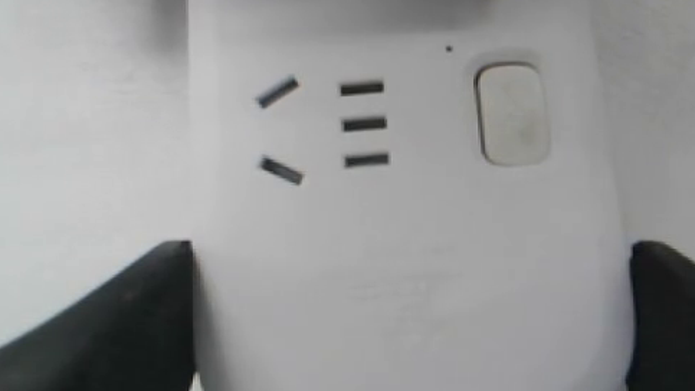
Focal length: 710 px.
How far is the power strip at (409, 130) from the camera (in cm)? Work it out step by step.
Real size ~ 6.5 cm
Opposite edges: (196, 136), (603, 125)
Size in the image = sqrt((603 - 196)**2 + (136 - 125)**2) = 407 px
Depth = focal length * real size / size in the image = 710 * 6.5 / 407 = 11.3 cm
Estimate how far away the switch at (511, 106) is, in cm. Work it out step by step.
Real size ~ 1.6 cm
Opposite edges: (507, 65), (518, 165)
Size in the image = sqrt((518 - 507)**2 + (165 - 65)**2) = 101 px
Depth = focal length * real size / size in the image = 710 * 1.6 / 101 = 11.2 cm
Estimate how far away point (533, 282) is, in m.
0.108
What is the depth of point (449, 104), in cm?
11.3
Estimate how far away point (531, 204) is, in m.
0.110
